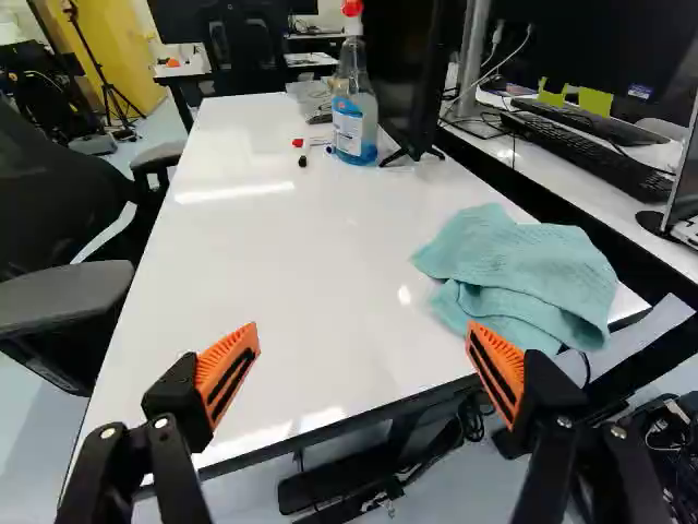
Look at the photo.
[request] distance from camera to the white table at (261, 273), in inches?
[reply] About 13.3in from the camera.
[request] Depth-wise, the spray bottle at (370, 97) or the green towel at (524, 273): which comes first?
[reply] Looks like the green towel.
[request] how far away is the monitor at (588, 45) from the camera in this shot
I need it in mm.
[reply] 462mm from the camera.
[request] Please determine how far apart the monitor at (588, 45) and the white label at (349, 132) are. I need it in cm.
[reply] 47.1cm or so.
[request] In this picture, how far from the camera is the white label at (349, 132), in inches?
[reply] Its depth is about 20.9in.
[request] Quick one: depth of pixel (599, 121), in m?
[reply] It's 0.734m away.
